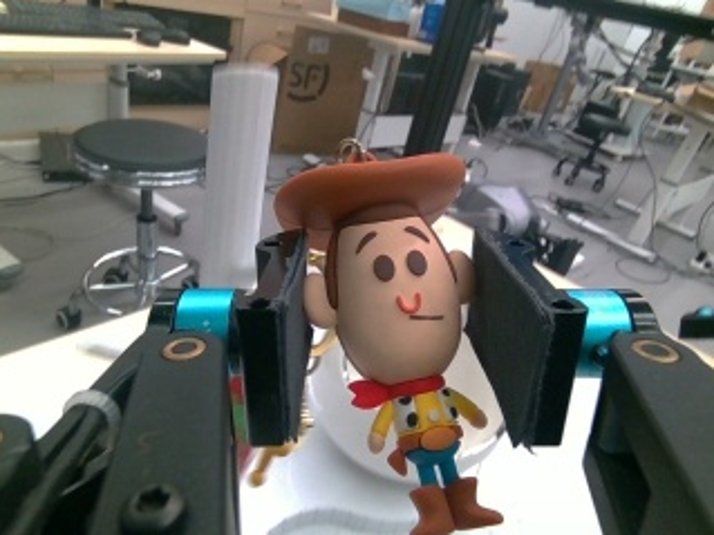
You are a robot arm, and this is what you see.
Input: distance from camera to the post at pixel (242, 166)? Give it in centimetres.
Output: Around 15.5 centimetres.
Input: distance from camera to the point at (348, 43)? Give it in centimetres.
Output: Around 232.8 centimetres.
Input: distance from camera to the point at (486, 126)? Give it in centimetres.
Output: Around 373.1 centimetres.
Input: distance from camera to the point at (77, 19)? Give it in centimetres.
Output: Around 141.1 centimetres.
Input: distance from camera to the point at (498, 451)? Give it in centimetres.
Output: Around 38.2 centimetres.
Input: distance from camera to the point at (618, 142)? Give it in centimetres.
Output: Around 356.9 centimetres.
